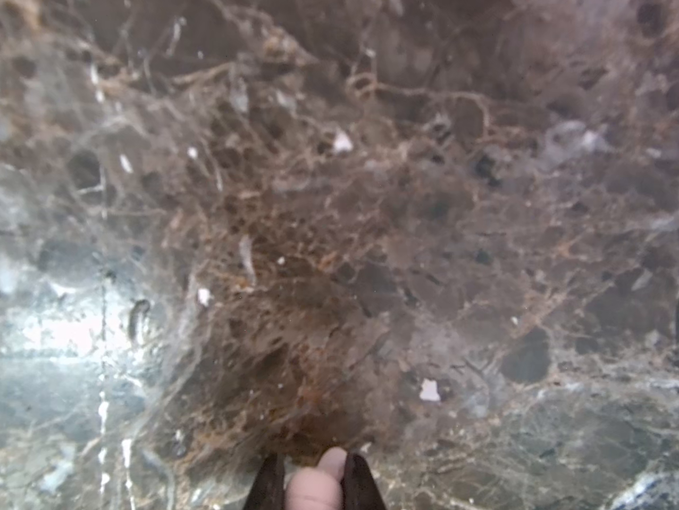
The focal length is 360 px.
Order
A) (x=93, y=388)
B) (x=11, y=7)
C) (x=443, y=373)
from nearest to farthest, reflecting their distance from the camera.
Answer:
(x=11, y=7) → (x=93, y=388) → (x=443, y=373)

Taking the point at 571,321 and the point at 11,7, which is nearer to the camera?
the point at 11,7

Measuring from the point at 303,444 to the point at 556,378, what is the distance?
7.8cm

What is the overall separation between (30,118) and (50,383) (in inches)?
2.16

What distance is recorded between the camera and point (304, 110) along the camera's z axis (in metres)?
0.08

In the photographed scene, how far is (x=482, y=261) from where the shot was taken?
0.10 meters

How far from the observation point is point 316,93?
7.5 centimetres

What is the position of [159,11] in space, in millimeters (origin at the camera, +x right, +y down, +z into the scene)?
(-34, -42, 65)

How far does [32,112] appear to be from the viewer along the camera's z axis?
6.4 cm

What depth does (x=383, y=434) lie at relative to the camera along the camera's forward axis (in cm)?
10.3

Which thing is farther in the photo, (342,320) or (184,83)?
(342,320)

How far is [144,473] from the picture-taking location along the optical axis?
8.9 cm

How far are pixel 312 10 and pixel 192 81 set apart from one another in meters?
0.03

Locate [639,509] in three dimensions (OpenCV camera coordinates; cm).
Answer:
(11.1, 8.8, 13.9)

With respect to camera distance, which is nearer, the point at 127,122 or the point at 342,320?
the point at 127,122

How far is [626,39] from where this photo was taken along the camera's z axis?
8.8cm

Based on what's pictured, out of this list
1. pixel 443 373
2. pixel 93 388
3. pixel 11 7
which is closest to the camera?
pixel 11 7

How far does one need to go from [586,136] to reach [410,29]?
50mm

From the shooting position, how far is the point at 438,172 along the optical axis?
8.6 cm

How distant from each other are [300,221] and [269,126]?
20 millimetres

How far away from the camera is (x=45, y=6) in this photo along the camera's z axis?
0.06 m

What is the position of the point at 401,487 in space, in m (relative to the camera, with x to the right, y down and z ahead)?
(0.019, 0.067, 0.110)

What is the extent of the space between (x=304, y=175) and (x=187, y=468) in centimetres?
7.9
